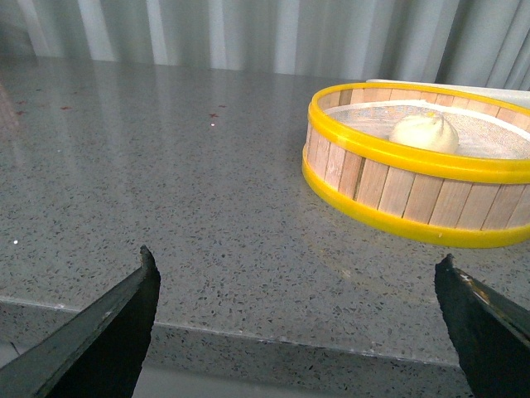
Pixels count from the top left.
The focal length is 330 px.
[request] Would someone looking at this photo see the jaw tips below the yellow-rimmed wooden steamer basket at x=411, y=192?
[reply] yes
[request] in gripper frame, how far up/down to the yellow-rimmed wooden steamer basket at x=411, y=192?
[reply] down: 37 millimetres
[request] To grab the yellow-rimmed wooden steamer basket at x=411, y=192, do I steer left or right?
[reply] right
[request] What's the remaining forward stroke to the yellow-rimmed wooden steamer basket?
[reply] 122 millimetres
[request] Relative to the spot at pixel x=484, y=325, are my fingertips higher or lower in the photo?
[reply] higher
